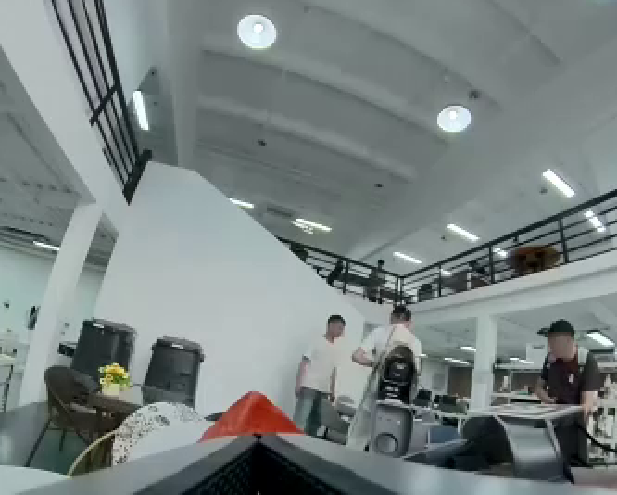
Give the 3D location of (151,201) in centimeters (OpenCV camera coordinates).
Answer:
(-214.2, -71.4, 353.6)

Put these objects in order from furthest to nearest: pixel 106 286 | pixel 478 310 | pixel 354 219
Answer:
pixel 354 219 > pixel 478 310 > pixel 106 286

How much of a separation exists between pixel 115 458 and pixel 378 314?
210.27 inches

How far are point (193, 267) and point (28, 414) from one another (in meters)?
2.46

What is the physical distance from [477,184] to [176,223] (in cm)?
571.4

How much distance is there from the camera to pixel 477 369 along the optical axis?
3847mm

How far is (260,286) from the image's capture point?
11.975ft

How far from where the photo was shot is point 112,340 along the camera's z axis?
2.26m

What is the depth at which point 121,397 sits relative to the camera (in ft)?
3.68

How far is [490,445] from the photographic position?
0.13 meters

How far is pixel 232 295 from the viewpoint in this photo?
3457 mm

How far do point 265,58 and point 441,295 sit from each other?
5.18 metres

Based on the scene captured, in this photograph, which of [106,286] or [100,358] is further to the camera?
[106,286]

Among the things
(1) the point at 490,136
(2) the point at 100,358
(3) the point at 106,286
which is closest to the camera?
(2) the point at 100,358

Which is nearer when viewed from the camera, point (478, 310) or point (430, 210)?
point (478, 310)

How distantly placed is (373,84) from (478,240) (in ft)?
16.43

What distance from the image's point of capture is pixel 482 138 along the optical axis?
16.501 feet

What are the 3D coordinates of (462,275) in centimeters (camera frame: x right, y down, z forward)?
(293.1, 44.5, 516.3)

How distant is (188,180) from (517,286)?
4962mm

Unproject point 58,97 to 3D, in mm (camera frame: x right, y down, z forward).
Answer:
(-1749, -1222, 1512)

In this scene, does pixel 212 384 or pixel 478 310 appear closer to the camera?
pixel 212 384

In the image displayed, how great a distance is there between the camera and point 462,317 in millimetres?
4547

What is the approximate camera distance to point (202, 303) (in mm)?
3277
